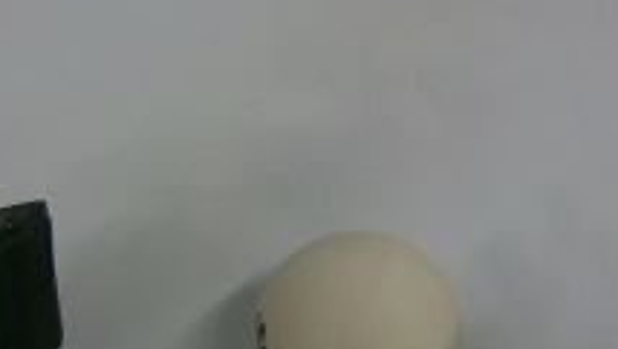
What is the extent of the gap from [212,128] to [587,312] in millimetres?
103

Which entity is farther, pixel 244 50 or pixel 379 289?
pixel 244 50

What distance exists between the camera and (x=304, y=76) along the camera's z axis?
17.9 centimetres

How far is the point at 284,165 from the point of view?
16.1 centimetres

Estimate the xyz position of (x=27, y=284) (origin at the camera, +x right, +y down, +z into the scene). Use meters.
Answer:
(-0.037, 0.015, 0.081)

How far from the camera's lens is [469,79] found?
0.607 ft

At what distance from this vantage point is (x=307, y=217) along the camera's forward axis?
0.500ft

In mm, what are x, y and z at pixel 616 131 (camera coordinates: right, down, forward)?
(87, -12, 179)

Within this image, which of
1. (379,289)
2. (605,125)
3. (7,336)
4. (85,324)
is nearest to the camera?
(7,336)

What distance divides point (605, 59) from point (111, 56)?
0.15 metres

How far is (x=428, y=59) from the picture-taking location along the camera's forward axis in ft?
0.62

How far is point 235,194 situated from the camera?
15.4 centimetres

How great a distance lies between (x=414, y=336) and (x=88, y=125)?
0.340 feet

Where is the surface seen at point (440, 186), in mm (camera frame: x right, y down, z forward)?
(34, 3, 162)

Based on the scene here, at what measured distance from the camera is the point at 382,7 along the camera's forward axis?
199mm

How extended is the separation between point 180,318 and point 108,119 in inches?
2.34

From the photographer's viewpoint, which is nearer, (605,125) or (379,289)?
(379,289)

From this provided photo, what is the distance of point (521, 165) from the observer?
169mm

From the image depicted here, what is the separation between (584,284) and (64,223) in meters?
0.12

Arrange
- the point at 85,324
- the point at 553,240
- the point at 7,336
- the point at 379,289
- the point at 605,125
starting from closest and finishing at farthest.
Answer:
the point at 7,336 → the point at 379,289 → the point at 85,324 → the point at 553,240 → the point at 605,125

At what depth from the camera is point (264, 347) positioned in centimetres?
10.7

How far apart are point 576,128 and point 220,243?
10.5 centimetres
